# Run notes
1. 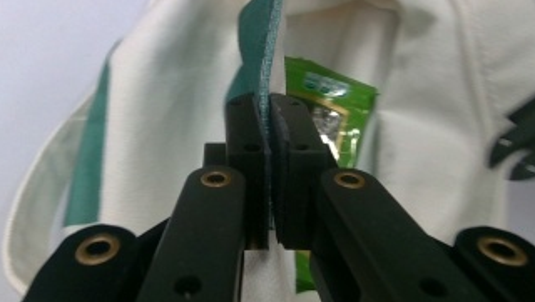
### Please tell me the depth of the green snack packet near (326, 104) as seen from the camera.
about 23.0 cm

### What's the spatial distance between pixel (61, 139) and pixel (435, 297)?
about 22.9 cm

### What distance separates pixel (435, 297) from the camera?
about 5.2 cm

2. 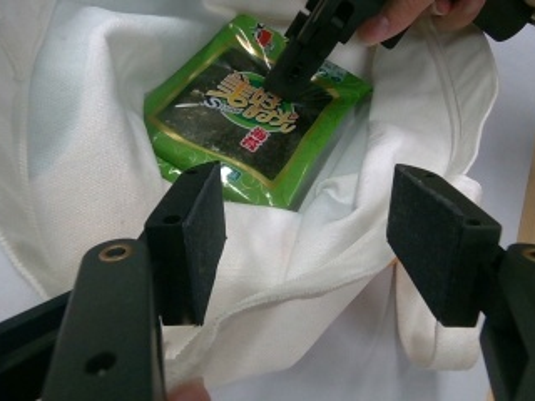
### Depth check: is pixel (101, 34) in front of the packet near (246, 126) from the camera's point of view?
yes

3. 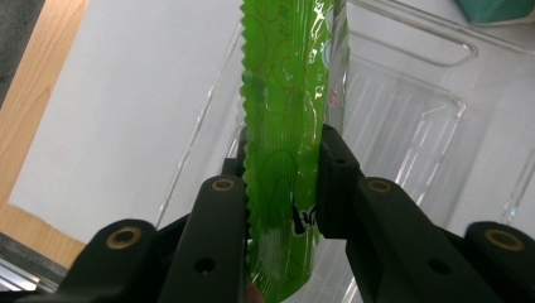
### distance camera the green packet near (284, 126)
about 8.6 cm

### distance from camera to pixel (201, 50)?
about 22.3 cm

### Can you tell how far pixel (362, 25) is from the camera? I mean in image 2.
about 18.8 cm

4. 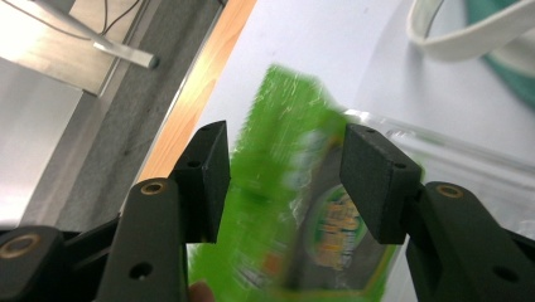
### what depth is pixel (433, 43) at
about 17.2 cm

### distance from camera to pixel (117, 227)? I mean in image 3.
about 6.4 cm

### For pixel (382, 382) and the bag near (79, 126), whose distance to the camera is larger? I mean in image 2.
pixel (382, 382)

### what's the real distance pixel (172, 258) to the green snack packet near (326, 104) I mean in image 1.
about 18.7 cm

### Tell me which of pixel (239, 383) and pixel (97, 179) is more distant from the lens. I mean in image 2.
pixel (239, 383)

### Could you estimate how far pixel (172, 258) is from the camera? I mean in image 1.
about 5.7 cm

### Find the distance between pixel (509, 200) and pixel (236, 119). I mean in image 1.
about 22.7 cm

